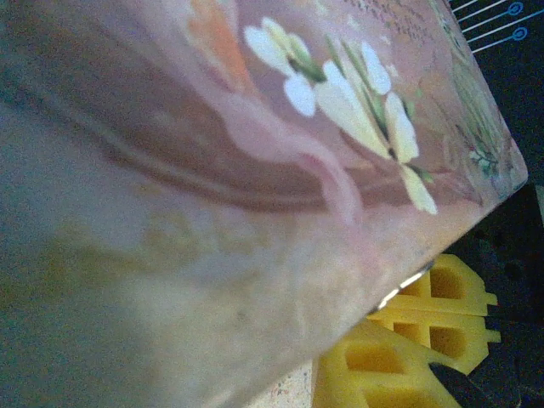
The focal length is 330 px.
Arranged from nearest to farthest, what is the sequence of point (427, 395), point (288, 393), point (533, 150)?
point (427, 395), point (288, 393), point (533, 150)

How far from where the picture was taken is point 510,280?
0.355ft

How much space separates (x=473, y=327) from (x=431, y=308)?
0.01 metres

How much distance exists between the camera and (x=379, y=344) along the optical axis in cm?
7.0

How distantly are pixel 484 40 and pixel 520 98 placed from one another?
10.7cm

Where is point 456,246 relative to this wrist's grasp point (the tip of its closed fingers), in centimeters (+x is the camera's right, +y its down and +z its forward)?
(6.3, -1.9, 2.1)

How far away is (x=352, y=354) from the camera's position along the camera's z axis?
7.1cm

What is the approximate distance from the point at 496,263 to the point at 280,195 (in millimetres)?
92

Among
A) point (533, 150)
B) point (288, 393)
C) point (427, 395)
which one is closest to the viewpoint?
point (427, 395)

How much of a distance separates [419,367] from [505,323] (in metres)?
0.06

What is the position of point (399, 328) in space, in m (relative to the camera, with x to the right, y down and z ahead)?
(0.042, 0.041, 0.108)

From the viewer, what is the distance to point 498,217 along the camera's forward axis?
5.08 inches

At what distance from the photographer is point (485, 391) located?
0.10 m

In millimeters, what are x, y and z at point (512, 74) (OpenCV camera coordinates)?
(371, -199, 504)

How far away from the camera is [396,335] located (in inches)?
2.85

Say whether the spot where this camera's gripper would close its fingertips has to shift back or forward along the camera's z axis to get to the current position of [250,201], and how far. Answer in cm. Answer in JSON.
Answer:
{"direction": "back", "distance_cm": 3.3}

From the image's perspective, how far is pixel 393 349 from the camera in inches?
2.67

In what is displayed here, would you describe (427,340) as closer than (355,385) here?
No

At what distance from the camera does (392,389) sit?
57mm

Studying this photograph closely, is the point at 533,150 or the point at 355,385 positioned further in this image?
the point at 533,150

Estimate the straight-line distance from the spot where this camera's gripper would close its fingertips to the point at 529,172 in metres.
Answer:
0.59

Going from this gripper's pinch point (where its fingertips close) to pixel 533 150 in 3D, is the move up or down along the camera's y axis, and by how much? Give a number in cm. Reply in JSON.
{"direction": "up", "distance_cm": 11.7}

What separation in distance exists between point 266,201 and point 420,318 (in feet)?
0.24

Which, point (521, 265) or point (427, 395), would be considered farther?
point (521, 265)

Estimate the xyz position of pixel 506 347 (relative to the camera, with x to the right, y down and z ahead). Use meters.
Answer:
(0.070, 0.043, 0.097)

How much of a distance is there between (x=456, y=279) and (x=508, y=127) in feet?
1.78

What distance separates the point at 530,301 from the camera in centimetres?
10.4
